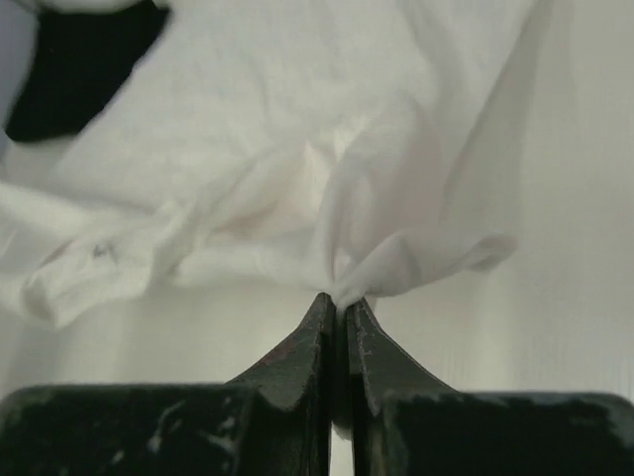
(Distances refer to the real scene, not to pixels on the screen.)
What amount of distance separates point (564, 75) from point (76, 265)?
1.365 feet

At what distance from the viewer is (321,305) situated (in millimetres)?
125

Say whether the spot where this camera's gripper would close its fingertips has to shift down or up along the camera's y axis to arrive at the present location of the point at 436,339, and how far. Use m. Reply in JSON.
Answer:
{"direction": "down", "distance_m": 0.057}

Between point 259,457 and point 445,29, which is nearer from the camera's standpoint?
point 259,457

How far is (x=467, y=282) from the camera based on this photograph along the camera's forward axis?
1.066 ft

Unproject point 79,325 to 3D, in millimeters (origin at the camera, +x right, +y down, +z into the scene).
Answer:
(-281, 105, 532)

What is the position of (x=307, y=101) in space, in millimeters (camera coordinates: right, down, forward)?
(-8, -134, 426)

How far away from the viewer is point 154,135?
0.495 meters

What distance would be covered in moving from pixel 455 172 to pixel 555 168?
7.8 centimetres

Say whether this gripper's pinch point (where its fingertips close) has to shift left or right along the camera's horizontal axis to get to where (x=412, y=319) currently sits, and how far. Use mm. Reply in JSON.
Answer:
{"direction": "right", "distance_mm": 68}

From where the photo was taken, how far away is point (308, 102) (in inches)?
16.76

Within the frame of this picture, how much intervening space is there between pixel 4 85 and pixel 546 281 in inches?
36.55

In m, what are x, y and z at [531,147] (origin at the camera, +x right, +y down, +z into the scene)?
(0.172, -0.073, 0.329)

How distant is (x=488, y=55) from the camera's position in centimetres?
36.4

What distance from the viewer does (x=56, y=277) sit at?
35.1 centimetres

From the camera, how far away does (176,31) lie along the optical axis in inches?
22.58

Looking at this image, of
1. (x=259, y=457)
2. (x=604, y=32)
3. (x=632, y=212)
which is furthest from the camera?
(x=604, y=32)

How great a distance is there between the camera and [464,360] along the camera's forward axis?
0.311 metres

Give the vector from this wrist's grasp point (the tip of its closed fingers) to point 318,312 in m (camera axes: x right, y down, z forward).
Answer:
(-0.009, -0.001, -0.031)

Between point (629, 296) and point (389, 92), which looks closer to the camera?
point (629, 296)

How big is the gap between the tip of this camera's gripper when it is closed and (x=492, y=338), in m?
0.205

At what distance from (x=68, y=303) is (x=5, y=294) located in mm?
45

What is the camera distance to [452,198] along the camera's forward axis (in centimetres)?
34.9

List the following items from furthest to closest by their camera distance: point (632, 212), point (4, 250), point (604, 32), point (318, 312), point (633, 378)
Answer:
point (4, 250) > point (604, 32) > point (632, 212) > point (633, 378) > point (318, 312)

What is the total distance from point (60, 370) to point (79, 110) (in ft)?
1.152

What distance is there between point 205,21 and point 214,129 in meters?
0.175
